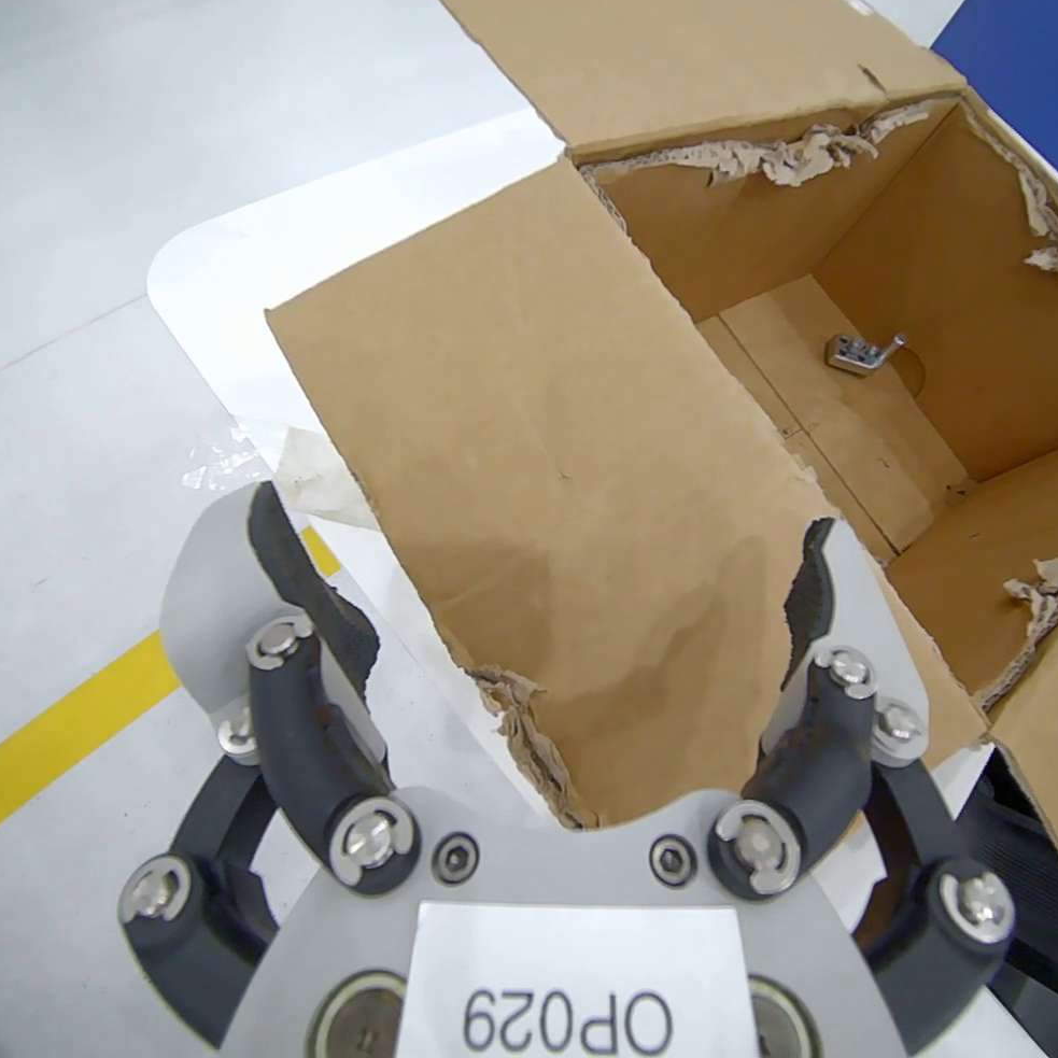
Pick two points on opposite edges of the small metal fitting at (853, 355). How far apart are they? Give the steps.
Actual span ≈ 5.4 cm
Edge pixels: (824, 355), (893, 355)
Span in the image = 893 − 824 = 69 px
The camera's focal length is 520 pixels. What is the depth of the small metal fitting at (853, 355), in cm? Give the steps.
Distance = focal length × actual span / span in the image = 520 × 5.4 / 69 = 40.7 cm
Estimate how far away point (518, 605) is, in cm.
14.4
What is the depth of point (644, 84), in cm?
20.7
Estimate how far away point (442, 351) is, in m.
0.162
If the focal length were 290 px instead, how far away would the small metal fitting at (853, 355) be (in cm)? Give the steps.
Distance = focal length × actual span / span in the image = 290 × 5.4 / 69 = 22.7 cm
